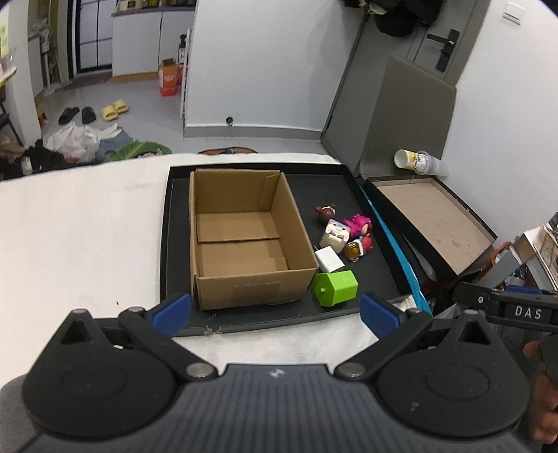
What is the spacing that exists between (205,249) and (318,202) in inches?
10.45

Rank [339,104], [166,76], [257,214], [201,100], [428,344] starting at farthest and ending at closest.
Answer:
[166,76]
[339,104]
[201,100]
[257,214]
[428,344]

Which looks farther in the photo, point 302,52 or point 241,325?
point 302,52

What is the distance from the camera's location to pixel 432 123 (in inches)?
29.55

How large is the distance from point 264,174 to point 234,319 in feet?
0.783

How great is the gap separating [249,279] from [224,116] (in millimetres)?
1401

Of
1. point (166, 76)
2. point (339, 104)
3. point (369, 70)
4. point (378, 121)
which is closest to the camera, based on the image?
point (378, 121)

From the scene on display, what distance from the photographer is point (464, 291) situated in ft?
0.558

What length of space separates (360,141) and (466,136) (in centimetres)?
68.0

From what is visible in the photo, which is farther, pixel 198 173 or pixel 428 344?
pixel 198 173

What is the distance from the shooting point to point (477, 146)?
687 mm

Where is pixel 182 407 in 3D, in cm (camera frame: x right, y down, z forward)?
(-2.0, 3.8, 4.4)

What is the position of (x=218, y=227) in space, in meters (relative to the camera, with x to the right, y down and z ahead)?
(-0.101, -0.010, 0.446)

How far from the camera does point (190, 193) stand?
35.9cm

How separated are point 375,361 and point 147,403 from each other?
2.33 inches

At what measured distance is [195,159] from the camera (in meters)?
0.571

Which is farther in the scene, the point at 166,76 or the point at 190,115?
the point at 166,76

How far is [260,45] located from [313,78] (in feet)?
1.294

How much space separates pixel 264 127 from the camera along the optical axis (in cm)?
155.2

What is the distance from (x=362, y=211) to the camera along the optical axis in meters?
0.556

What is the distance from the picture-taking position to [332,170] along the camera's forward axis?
611 mm

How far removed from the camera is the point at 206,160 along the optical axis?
572 mm

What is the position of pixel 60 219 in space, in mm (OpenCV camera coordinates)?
(-432, -27, 385)
